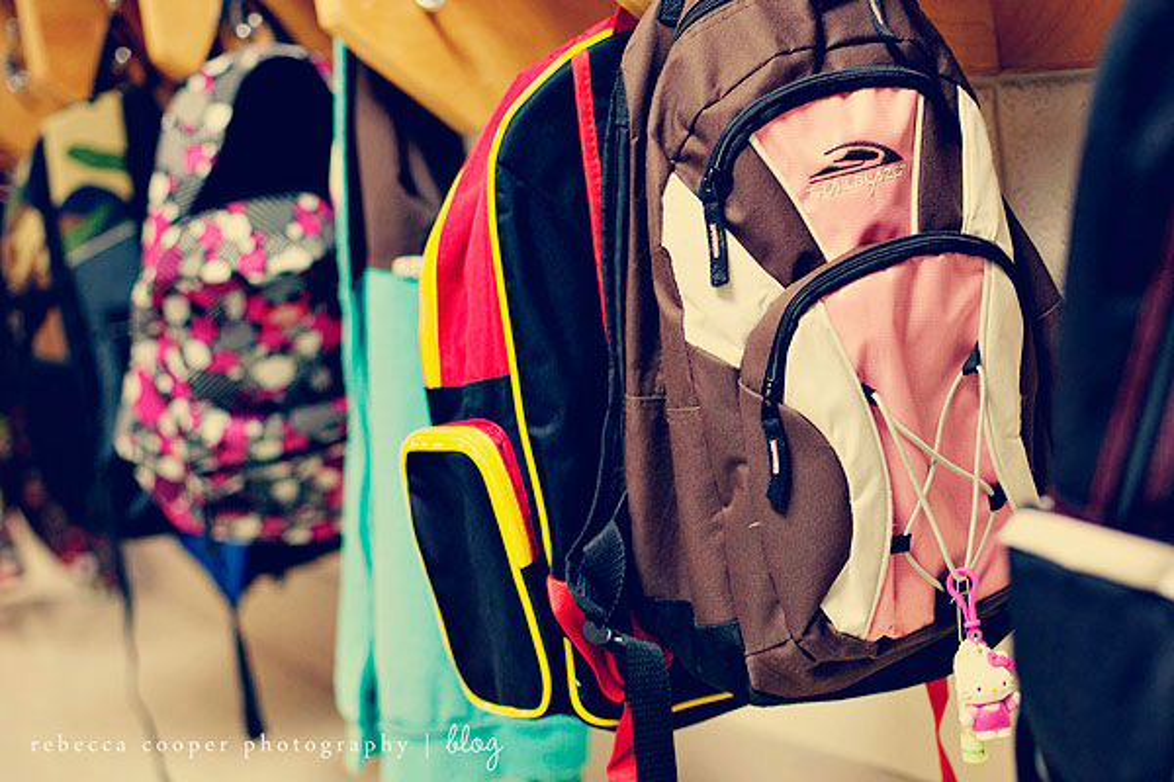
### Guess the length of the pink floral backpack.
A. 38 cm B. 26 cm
A

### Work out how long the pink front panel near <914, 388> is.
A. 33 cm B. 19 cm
B

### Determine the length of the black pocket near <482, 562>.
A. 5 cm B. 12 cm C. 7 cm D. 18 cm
D

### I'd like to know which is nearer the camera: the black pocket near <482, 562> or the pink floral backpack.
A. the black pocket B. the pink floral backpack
A

